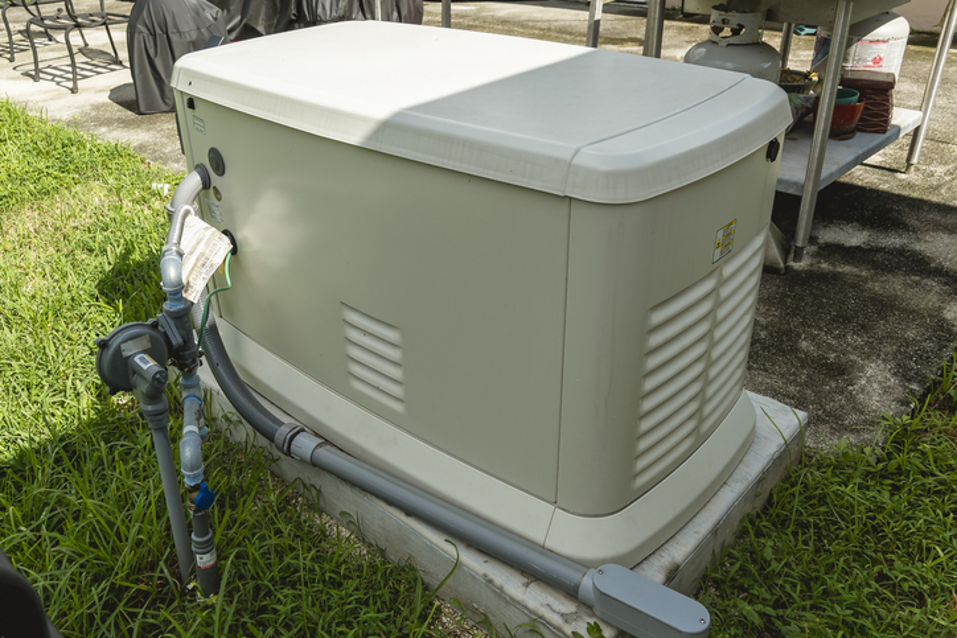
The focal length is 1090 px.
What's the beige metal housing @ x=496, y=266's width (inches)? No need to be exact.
Approximately 50in.
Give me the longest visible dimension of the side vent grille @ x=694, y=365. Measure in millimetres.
Approximately 541mm.
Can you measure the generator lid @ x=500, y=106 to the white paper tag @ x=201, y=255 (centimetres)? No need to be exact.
Approximately 75cm.
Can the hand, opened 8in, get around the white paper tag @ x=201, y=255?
Yes.
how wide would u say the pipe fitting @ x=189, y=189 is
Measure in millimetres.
Approximately 49mm.
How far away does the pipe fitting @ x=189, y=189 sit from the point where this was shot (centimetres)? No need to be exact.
Approximately 245cm.
